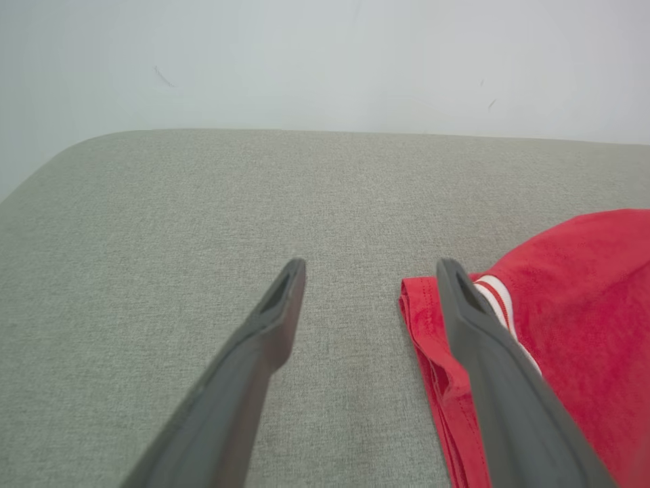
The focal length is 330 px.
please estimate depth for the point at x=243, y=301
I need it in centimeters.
22.9 centimeters.
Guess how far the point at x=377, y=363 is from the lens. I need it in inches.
7.8 inches.
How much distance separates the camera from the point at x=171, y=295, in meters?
0.236 meters.
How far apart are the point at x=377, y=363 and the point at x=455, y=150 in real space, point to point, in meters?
0.301 meters.
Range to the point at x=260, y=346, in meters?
0.077 meters.
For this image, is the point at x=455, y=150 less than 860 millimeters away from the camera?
Yes.
